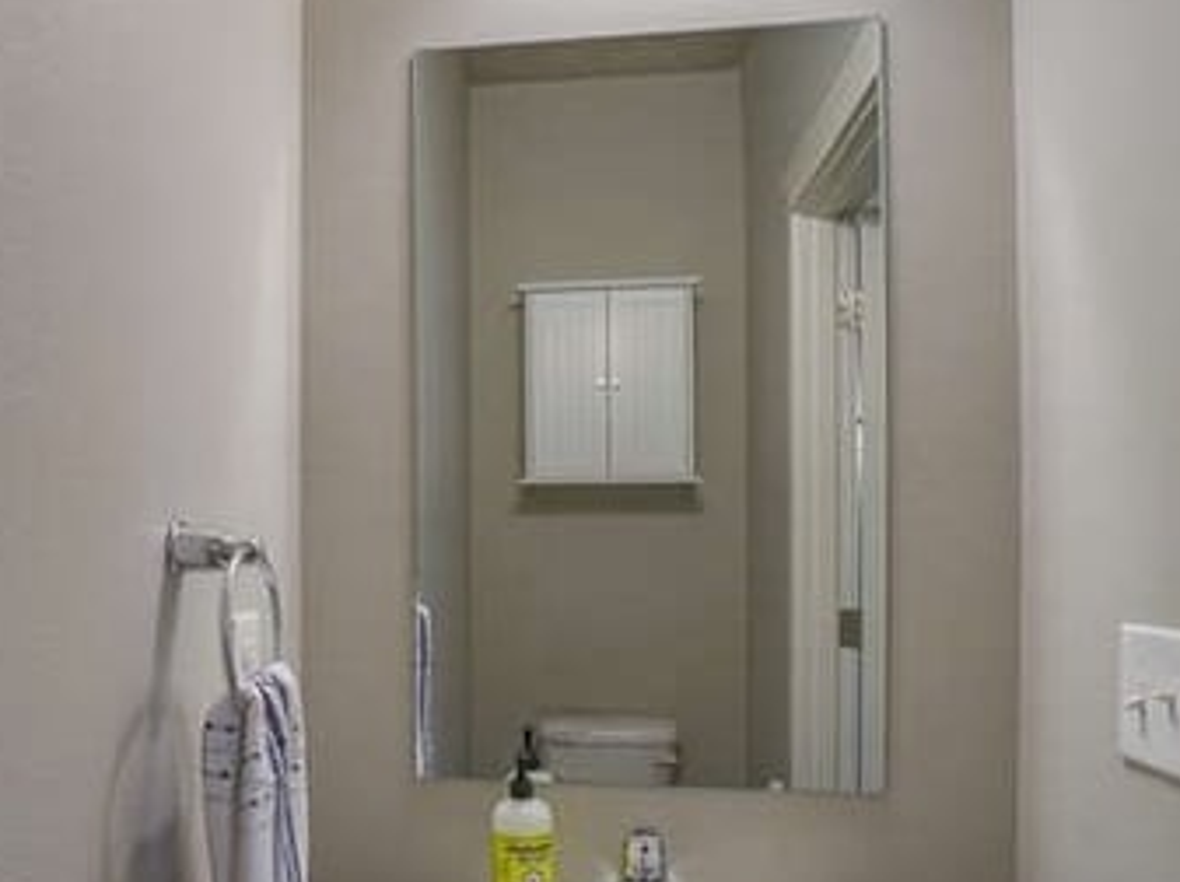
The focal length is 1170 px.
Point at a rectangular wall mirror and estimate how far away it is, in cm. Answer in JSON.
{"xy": [649, 411], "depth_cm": 124.7}
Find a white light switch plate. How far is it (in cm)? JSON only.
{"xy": [1160, 701], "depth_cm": 91.3}
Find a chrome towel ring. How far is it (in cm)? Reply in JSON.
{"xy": [229, 568], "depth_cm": 97.0}
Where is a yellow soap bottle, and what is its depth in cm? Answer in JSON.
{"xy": [523, 855], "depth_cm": 115.9}
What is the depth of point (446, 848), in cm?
126.7
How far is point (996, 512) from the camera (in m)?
1.176
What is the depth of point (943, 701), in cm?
118.2
